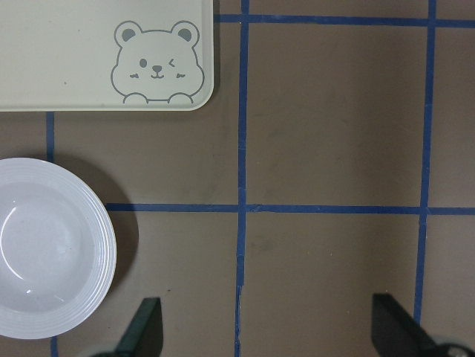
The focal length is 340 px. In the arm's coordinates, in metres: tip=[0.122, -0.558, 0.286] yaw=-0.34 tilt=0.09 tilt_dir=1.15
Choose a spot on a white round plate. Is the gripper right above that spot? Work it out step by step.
White round plate: pixel (58, 253)
Spot straight below the gripper: (248, 222)
Gap right in the image ≈ -0.240 m
Gap up in the image ≈ -0.034 m
Image right, in the arm's axes = (cos(yaw), sin(yaw)) = (cos(-0.34), sin(-0.34)) = (0.943, -0.333)
Image up, in the arm's axes = (-sin(yaw), cos(yaw)) = (0.333, 0.943)
Move = gap right * image right + gap up * image up = -0.240 * (0.943, -0.333) + (-0.034) * (0.333, 0.943) = (-0.238, 0.048) m
Target = tip + move = (0.122, -0.558) + (-0.238, 0.048) = (-0.116, -0.510) m
Length of the move = sqrt((-0.238)^2 + 0.048^2) = 0.243 m
Lined up (within 0.02 m)? 0.243 >= 0.02, so no
